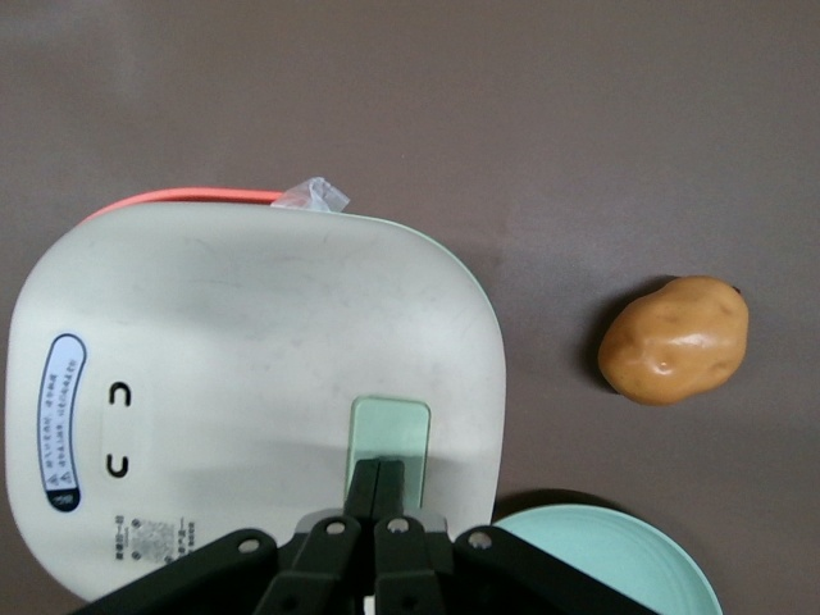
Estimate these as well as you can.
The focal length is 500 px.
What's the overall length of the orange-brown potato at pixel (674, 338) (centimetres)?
9.0 centimetres
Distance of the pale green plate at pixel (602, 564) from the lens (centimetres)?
33.4 centimetres
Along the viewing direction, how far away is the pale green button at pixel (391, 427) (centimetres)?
16.0 centimetres
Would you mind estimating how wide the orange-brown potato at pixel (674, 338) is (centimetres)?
6.4 centimetres
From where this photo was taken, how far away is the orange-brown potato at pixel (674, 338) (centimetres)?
27.7 centimetres
